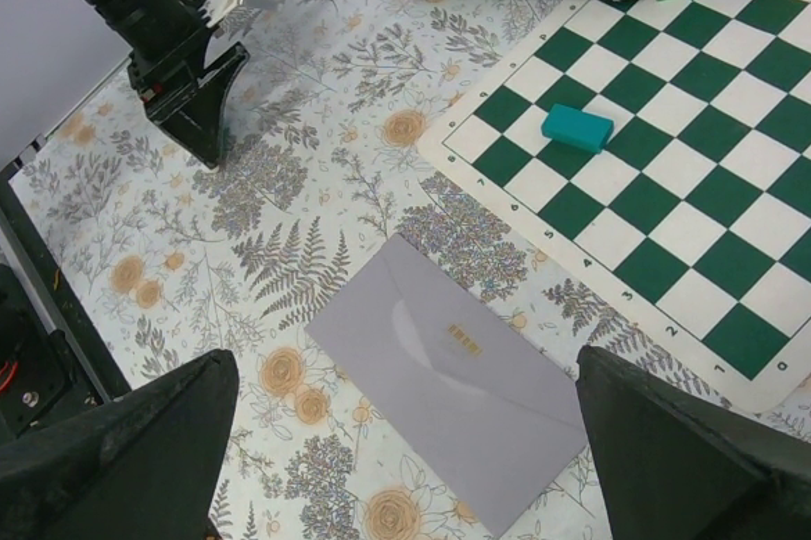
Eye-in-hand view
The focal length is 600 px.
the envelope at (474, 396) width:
10.9 cm
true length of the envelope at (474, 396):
21.6 cm
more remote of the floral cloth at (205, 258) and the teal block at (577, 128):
the floral cloth
